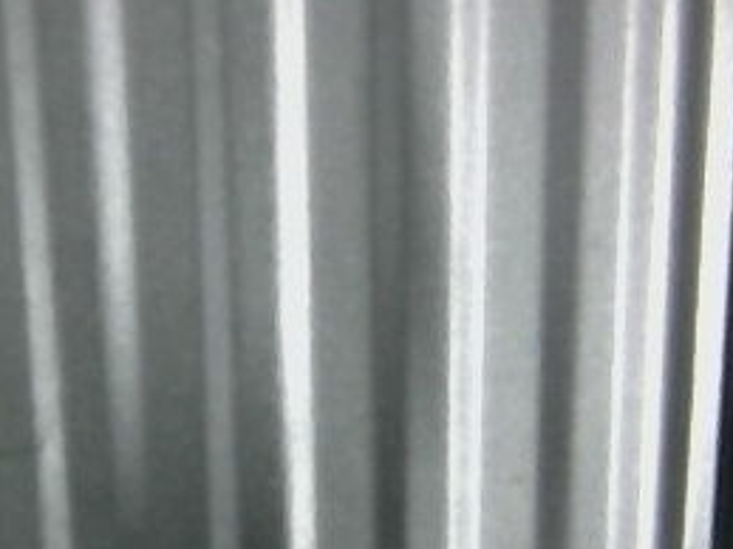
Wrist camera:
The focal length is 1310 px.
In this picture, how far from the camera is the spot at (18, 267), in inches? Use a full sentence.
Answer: The range from the camera to the spot at (18, 267) is 5.6 in.
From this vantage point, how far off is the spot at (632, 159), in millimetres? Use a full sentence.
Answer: Along the camera's viewing axis, the spot at (632, 159) is 151 mm out.
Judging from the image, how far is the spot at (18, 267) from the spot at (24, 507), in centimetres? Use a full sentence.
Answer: distance from the spot at (18, 267) to the spot at (24, 507) is roughly 2.8 cm
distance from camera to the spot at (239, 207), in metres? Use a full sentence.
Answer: The spot at (239, 207) sits 0.144 m from the camera.
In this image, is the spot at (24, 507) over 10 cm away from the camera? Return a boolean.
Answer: true
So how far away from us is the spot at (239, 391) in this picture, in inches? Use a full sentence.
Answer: Along the camera's viewing axis, the spot at (239, 391) is 5.9 in out.
